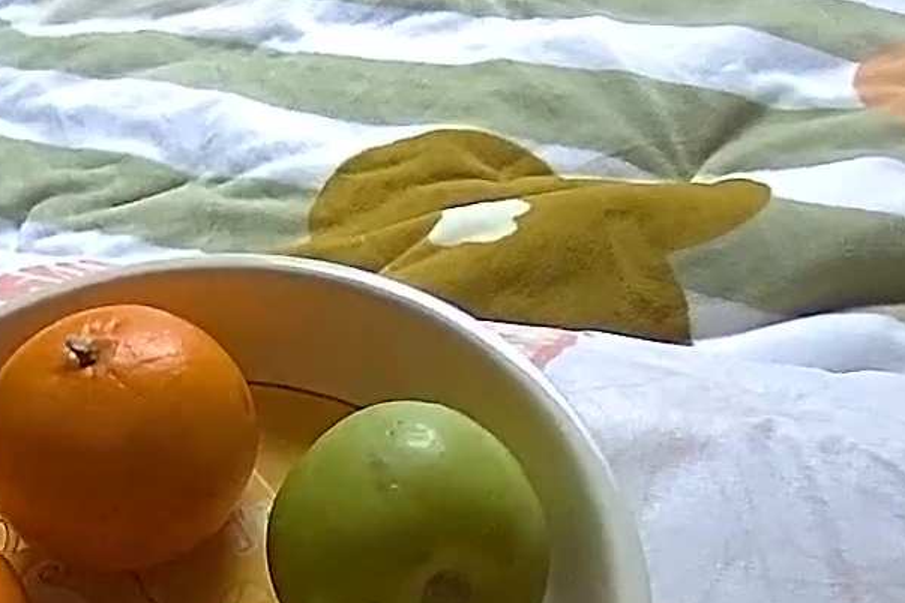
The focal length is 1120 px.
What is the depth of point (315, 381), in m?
0.271
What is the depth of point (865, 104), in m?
0.642
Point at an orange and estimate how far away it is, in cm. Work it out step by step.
Location: (123, 429)
Edge pixels: (7, 516), (231, 360)
Size in pixels = √((231 − 7)² + (516 − 360)²) = 273 px
True size ≈ 5.8 cm
Depth = focal length × true size ÷ size in pixels = 1120 × 5.8 ÷ 273 = 23.8 cm
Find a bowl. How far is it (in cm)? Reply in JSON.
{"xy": [323, 341], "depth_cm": 26.6}
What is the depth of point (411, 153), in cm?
65.4
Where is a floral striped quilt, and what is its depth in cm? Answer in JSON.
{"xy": [806, 84], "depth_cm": 66.4}
